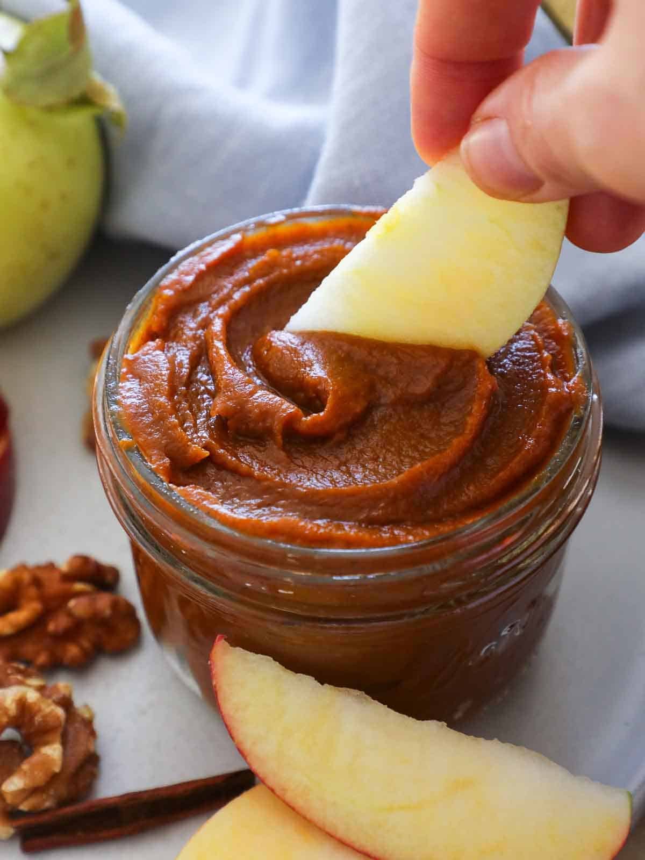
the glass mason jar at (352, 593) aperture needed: 8 cm
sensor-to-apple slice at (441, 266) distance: 26 cm
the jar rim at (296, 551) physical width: 8 cm
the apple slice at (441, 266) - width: 3 cm
